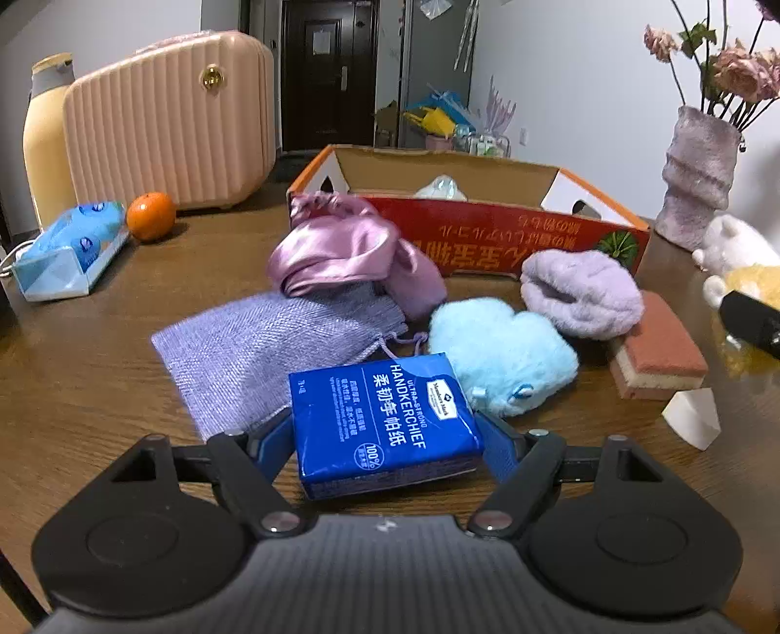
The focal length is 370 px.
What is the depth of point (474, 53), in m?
2.215
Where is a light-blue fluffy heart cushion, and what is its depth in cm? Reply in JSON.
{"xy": [510, 360], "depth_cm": 17.5}
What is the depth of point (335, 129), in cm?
418.1
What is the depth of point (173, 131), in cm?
34.1
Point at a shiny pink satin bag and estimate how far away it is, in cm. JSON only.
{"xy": [340, 241], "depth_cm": 20.2}
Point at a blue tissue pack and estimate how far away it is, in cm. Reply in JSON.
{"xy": [375, 425], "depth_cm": 13.5}
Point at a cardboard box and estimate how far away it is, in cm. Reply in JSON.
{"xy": [521, 210], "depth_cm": 26.3}
